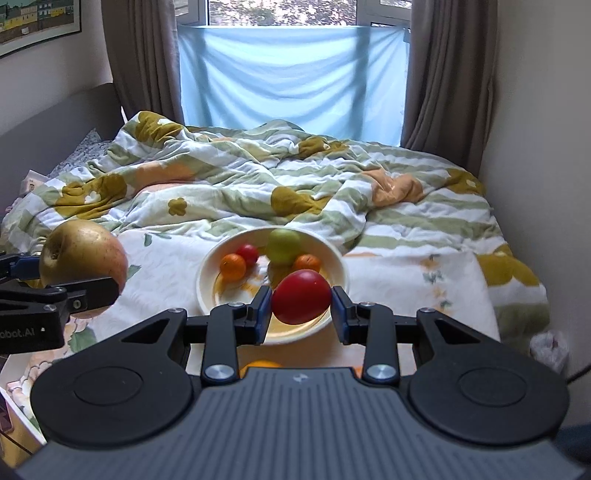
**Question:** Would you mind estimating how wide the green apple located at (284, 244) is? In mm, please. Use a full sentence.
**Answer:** A grasp on the green apple located at (284, 244) requires a jaw opening of about 46 millimetres.

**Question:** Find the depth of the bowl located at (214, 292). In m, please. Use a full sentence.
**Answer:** The estimated depth of the bowl located at (214, 292) from the camera is 0.344 metres.

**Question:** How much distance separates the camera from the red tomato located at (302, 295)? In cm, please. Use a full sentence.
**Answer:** Measured from the camera, the red tomato located at (302, 295) is 12.9 centimetres away.

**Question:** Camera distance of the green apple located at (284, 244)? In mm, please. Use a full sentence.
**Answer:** The distance between the lens and the green apple located at (284, 244) is 367 millimetres.

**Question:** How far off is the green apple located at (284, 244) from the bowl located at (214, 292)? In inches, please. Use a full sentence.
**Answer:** The actual distance between the bowl located at (214, 292) and the green apple located at (284, 244) is close to 4.5 inches.

